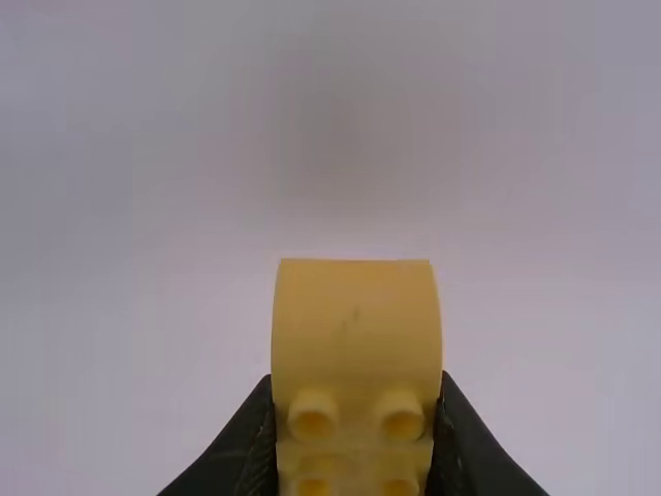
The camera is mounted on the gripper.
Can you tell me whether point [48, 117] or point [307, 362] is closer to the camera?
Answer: point [307, 362]
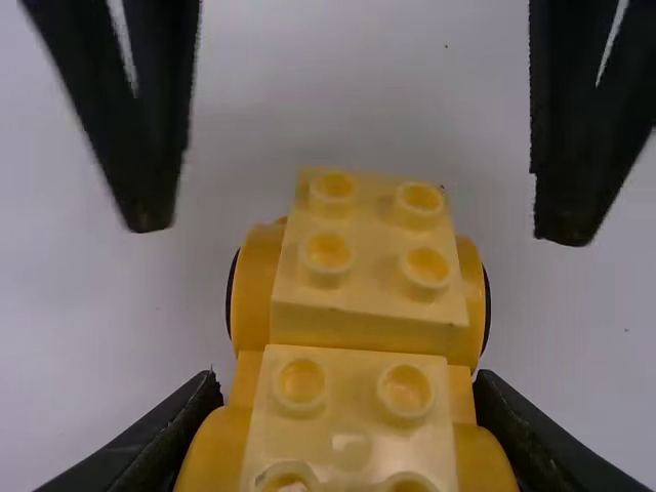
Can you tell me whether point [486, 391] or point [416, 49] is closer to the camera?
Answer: point [486, 391]
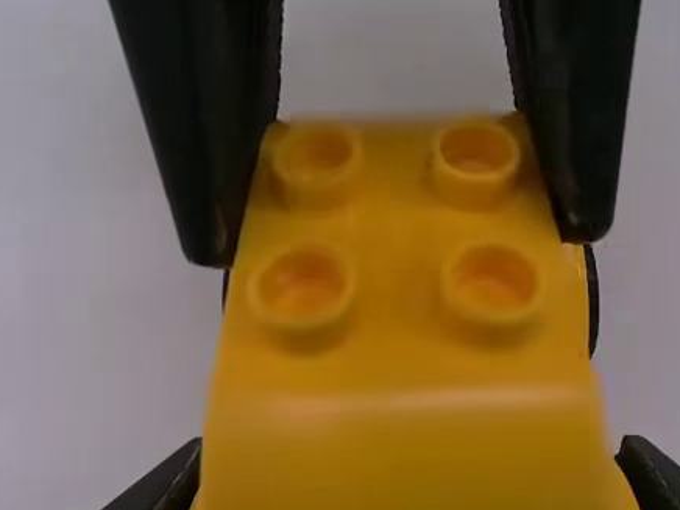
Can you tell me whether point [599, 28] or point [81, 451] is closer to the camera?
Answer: point [599, 28]
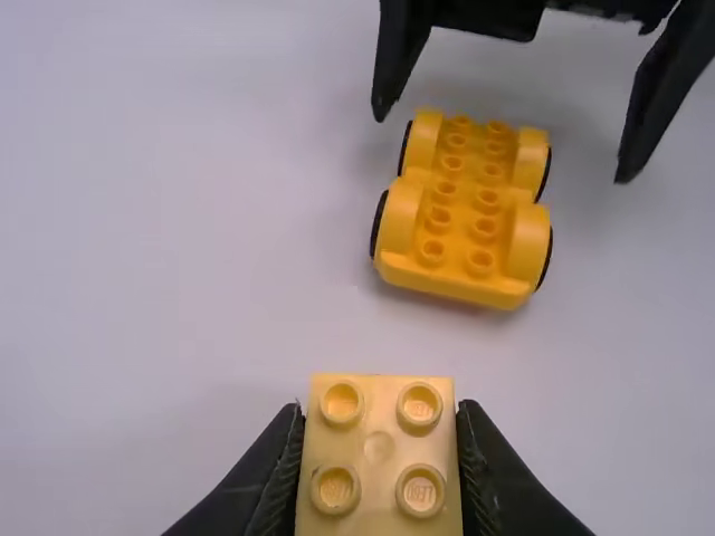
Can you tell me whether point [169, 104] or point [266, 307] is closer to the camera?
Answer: point [266, 307]
